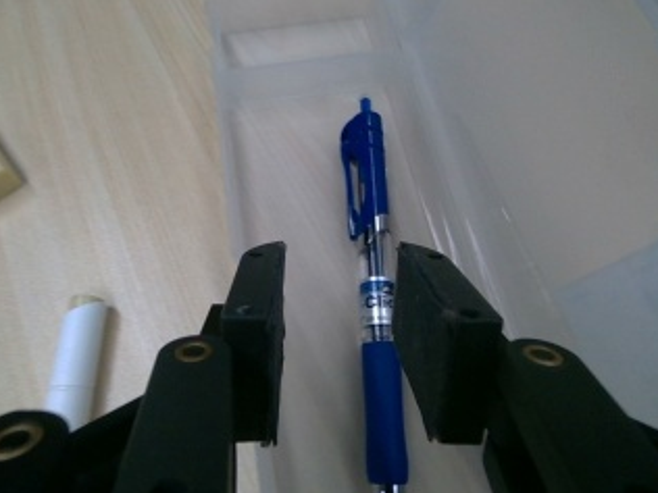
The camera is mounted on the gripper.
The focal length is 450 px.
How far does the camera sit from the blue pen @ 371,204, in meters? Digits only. 0.155
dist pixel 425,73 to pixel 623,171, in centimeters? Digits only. 11.2
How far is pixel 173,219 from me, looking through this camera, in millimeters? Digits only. 162
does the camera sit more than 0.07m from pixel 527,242 Yes.
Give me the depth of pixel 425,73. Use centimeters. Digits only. 19.2
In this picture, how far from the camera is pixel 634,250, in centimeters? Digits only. 9.7
